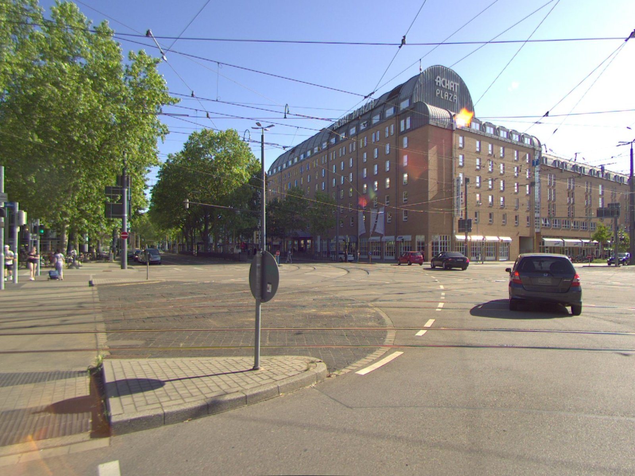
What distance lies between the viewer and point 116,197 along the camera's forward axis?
32678 mm

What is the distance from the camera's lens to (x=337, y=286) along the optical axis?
16.0 metres

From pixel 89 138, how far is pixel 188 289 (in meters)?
20.6

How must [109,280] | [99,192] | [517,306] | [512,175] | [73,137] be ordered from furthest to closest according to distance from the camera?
[512,175] → [99,192] → [73,137] → [109,280] → [517,306]

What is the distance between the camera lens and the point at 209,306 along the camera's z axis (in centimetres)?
1049

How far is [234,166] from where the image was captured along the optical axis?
169ft

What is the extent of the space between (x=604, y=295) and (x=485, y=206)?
180ft

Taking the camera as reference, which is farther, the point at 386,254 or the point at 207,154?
the point at 386,254

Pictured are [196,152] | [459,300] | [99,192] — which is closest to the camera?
[459,300]

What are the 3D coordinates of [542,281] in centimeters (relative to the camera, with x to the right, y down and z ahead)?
(552, 102, 975)

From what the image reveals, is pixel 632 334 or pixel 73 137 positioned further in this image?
pixel 73 137

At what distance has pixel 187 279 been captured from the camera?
19.0 m

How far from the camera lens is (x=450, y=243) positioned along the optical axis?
197ft

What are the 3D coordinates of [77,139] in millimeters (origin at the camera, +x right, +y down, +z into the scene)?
(-17234, -6810, 27635)

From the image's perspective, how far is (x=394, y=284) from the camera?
668 inches

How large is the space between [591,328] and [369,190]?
6256 centimetres

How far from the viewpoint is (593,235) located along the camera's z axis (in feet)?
248

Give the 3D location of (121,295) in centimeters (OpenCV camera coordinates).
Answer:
(-637, 179, 1253)

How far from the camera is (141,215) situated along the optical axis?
239ft

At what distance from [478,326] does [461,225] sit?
5676 cm

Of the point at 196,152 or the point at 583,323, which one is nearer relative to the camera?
the point at 583,323

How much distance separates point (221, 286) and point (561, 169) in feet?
279

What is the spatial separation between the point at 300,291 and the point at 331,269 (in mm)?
12736
